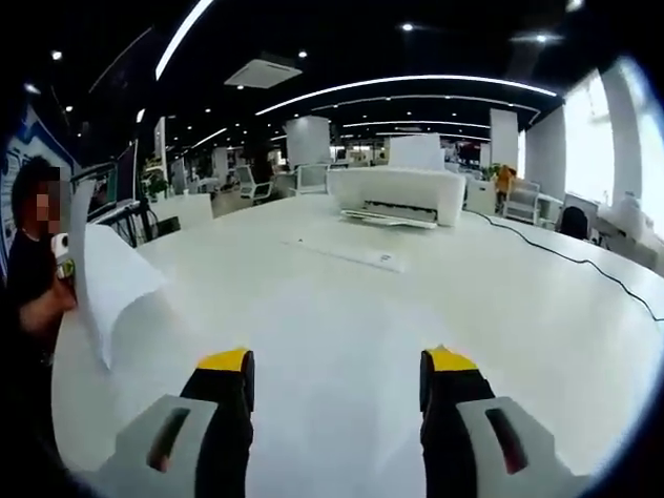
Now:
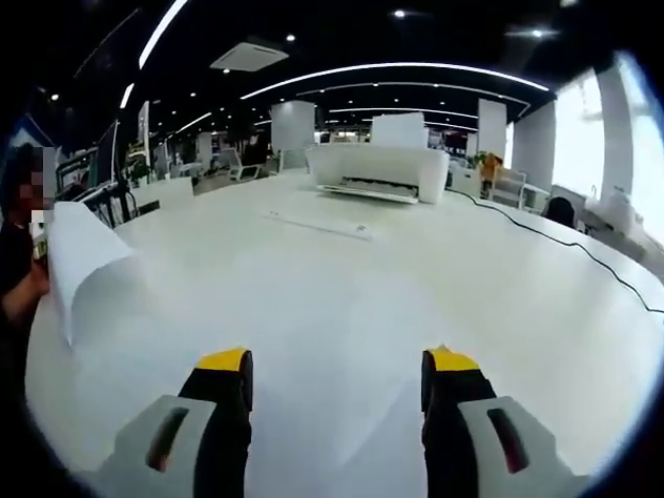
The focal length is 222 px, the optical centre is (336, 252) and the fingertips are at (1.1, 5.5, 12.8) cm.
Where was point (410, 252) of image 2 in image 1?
[431, 281]
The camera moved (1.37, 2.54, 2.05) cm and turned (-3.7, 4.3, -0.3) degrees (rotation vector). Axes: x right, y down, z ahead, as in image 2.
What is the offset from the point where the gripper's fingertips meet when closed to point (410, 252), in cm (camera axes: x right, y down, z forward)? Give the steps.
Same point in image 1: (431, 281)
Lens distortion: too large to triangulate
Depth ≈ 30.0 cm
Right of the camera ≈ 10.4 cm
Down from the camera ≈ 0.0 cm
Offset = (right, down, depth) - fingertips = (10.4, 0.0, 30.0) - (1.1, 5.5, 12.8) = (9.3, -5.5, 17.2) cm
Would closing now pinch that exact spot? no
